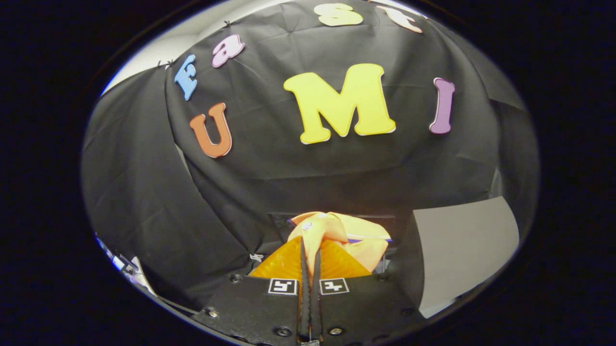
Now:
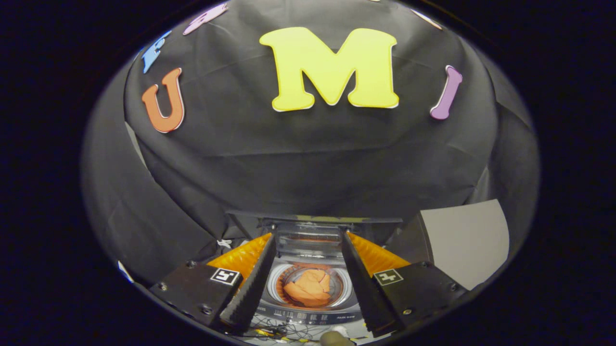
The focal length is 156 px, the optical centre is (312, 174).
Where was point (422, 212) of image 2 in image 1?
[415, 212]
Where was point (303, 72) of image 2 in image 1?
[319, 112]
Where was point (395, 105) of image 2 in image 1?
[393, 129]
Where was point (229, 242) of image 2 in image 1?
[261, 256]
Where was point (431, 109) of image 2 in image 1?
[430, 126]
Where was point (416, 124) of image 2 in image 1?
[419, 141]
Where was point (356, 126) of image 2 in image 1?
[366, 150]
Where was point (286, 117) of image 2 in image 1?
[311, 147]
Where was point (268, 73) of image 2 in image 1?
[294, 114]
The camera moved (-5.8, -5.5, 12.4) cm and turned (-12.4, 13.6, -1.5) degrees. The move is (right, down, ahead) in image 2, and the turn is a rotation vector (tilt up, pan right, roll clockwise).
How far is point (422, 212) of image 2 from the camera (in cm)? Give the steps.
Match in image 1: (415, 212)
Lens distortion: too large to triangulate
Estimated depth: about 25.2 cm
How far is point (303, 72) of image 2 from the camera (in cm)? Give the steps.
Match in image 1: (319, 112)
Lens distortion: too large to triangulate
Estimated depth: about 31.6 cm
